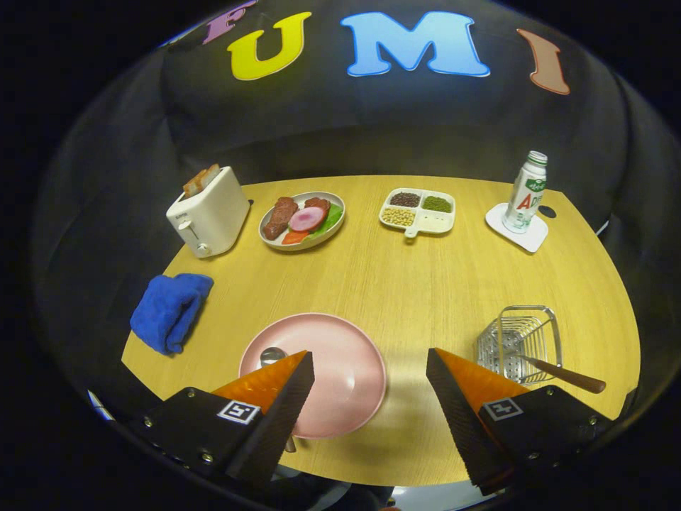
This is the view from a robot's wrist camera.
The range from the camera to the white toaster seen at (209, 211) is 43.7 cm.
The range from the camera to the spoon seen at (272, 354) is 29.0 cm.
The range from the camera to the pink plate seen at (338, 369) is 27.0 cm.
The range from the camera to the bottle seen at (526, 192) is 31.7 cm.
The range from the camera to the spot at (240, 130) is 63.0 cm.
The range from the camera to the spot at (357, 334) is 28.8 cm.
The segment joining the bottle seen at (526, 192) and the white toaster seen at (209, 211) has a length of 63.5 cm.
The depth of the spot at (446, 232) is 43.5 cm.
